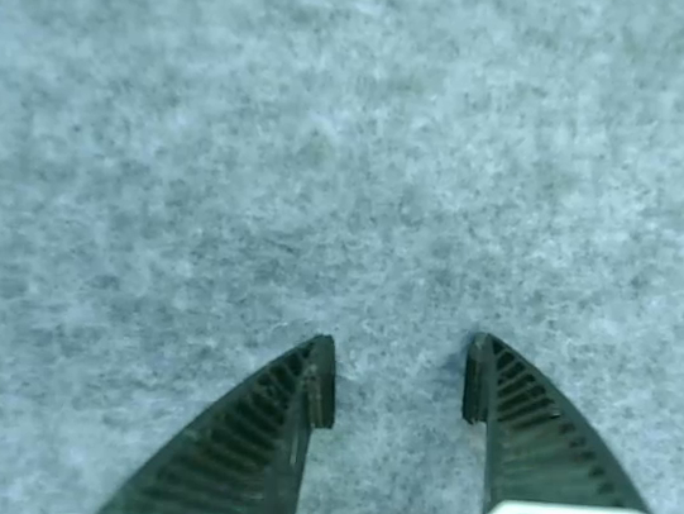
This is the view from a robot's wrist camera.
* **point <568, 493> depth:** 8.2 centimeters
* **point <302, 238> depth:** 14.2 centimeters
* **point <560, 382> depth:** 13.7 centimeters
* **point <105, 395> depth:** 14.6 centimeters
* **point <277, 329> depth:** 14.2 centimeters
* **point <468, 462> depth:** 13.3 centimeters
